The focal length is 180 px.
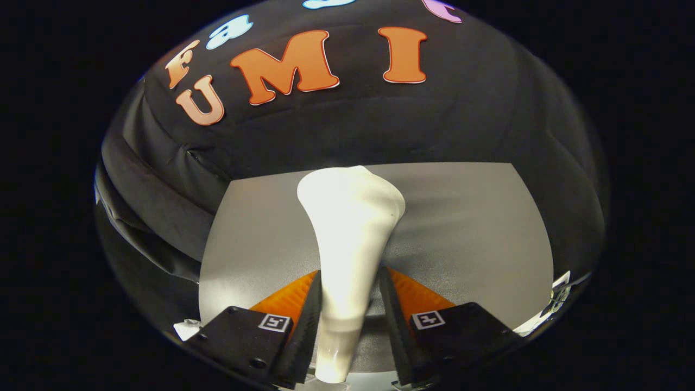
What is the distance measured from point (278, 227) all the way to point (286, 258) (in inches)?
2.09

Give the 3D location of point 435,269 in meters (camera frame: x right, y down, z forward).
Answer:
(0.091, 0.084, 0.167)

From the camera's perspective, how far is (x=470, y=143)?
2.553 feet

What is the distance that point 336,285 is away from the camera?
0.444 ft

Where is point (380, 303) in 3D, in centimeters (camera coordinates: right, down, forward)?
(2.9, 11.9, 15.3)

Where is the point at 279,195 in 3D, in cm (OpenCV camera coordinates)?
(-11.4, -1.3, 26.4)

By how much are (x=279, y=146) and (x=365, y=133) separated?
16.45 inches

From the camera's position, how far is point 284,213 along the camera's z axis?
0.24 m

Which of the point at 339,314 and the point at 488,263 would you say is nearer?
the point at 339,314

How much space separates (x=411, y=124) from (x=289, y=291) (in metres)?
0.87

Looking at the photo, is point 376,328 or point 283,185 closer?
point 376,328

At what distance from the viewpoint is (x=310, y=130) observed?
723 millimetres

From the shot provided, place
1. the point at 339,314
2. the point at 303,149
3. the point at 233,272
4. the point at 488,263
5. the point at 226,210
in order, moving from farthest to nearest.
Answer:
1. the point at 303,149
2. the point at 226,210
3. the point at 233,272
4. the point at 488,263
5. the point at 339,314

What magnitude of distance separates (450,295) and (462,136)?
0.93m

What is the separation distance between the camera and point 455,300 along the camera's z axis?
13.9 centimetres

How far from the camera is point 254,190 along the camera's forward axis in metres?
0.28

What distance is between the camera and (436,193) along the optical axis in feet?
0.74

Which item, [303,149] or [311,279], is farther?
[303,149]

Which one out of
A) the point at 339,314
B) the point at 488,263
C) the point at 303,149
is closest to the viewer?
the point at 339,314

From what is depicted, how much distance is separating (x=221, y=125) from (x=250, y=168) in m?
0.34

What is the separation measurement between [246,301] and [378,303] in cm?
16.8

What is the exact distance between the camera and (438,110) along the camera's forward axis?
65.4 centimetres

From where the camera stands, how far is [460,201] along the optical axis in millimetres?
210
